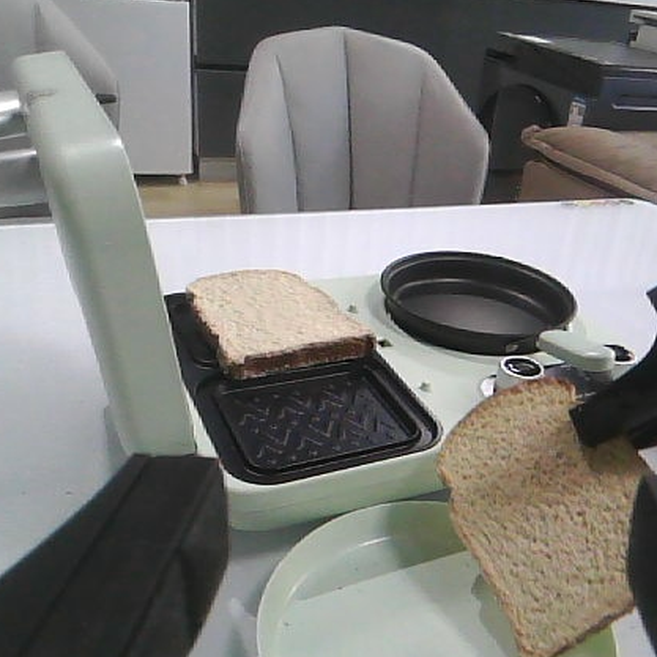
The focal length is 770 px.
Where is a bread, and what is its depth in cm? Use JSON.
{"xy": [539, 515], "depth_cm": 39.1}
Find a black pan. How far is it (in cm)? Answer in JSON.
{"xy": [473, 303], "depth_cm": 67.3}
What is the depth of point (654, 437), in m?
0.39
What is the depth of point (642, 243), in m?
1.04
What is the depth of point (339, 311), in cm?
57.8
